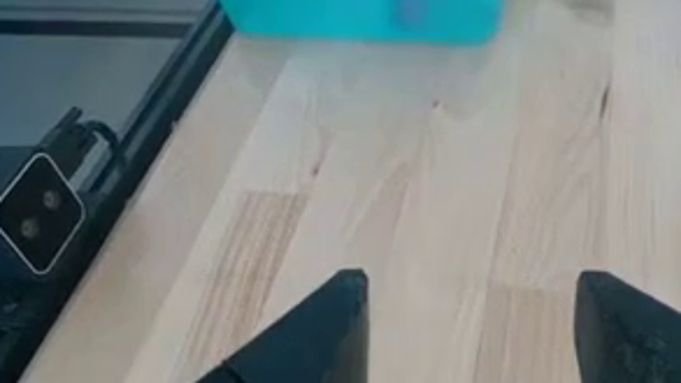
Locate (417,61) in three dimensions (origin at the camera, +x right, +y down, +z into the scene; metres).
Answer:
(0.045, -0.075, 0.433)

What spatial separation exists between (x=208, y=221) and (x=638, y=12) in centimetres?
27.3

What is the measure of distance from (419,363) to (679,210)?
0.448ft

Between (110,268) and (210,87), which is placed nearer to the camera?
(110,268)

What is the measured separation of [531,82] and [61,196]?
9.54 inches

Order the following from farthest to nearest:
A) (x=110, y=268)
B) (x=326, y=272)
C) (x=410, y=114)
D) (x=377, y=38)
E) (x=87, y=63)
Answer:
(x=87, y=63), (x=377, y=38), (x=410, y=114), (x=110, y=268), (x=326, y=272)

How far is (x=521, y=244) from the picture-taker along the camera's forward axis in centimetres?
32.8

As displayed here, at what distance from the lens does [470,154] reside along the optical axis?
0.37m

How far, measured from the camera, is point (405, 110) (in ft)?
1.33

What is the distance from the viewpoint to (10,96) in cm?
196.1

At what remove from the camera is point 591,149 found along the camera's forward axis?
35.9 cm

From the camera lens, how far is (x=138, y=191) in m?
0.41

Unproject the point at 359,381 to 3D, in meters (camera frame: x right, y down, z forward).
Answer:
(0.002, 0.023, 0.093)

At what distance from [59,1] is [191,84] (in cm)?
202.8

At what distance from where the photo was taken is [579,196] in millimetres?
341

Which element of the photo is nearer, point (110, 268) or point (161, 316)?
point (161, 316)

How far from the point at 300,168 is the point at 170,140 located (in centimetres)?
8.3

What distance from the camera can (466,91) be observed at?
407mm

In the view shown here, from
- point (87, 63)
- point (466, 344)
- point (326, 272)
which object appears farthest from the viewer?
point (87, 63)

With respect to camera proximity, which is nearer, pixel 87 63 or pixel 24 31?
pixel 87 63

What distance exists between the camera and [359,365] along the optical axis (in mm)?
92

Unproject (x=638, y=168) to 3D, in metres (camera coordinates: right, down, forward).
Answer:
(0.141, -0.011, 0.345)

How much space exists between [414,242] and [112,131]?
19.2cm
